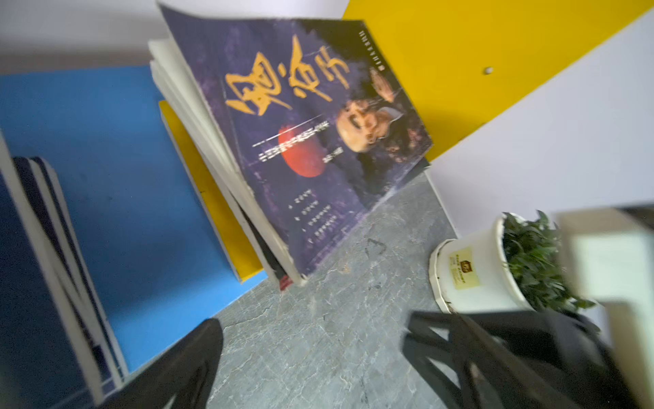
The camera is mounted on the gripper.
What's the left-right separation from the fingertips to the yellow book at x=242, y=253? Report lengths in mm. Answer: The left/right displacement of the yellow book at x=242, y=253 relative to the tool tip is 64 millimetres left.
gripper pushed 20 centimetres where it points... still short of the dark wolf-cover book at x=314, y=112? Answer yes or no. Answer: No
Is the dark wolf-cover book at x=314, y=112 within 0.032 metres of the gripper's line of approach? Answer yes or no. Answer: No
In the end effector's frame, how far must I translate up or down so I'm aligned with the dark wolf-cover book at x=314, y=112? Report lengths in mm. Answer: The TCP, moving up or down in the tool frame to center on the dark wolf-cover book at x=314, y=112, needs to go 66 millimetres up.
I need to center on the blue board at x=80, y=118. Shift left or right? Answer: The blue board at x=80, y=118 is positioned to the gripper's left.
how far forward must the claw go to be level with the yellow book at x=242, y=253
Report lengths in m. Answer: Depth-wise, along the approach, the yellow book at x=242, y=253 lies in front of the fingers by 0.074 metres.
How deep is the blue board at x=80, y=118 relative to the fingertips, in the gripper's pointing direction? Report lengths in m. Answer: In the gripper's forward direction, the gap from the tips to the blue board at x=80, y=118 measures 0.113 metres.
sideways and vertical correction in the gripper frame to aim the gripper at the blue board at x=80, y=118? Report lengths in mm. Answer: Aligning the claw with the blue board at x=80, y=118 in the gripper's frame takes 178 millimetres left and 64 millimetres up.
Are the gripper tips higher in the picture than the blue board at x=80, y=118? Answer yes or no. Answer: No.
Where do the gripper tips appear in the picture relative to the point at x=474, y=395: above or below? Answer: In the picture, the gripper tips are above the point at x=474, y=395.
